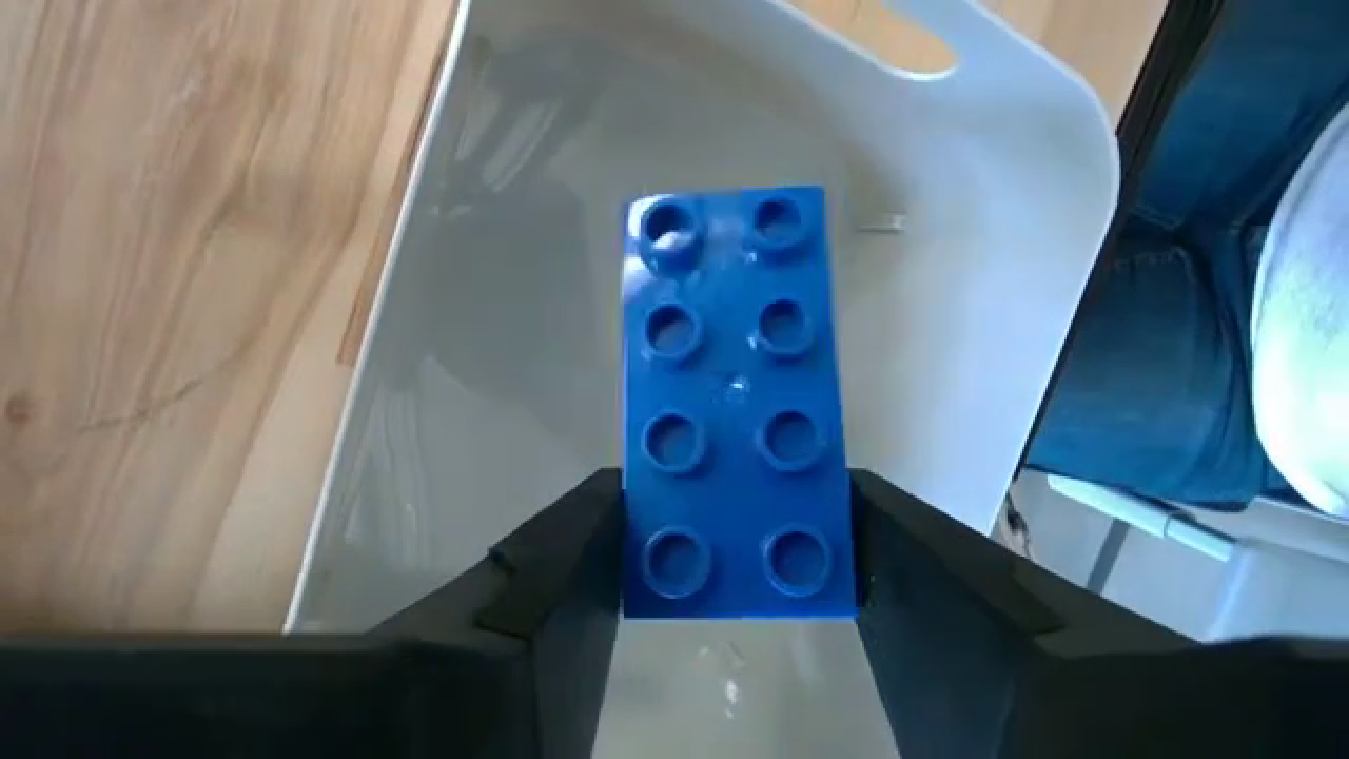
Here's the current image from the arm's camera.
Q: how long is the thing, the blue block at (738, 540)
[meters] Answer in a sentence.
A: In real life, the blue block at (738, 540) is about 0.061 meters long.
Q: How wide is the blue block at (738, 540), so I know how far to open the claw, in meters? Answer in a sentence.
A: To grasp the blue block at (738, 540), the gripper must open about 0.030 meters.
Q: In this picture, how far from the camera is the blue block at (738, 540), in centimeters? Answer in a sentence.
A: From the viewpoint of this photo, the blue block at (738, 540) is 9.2 centimeters away.
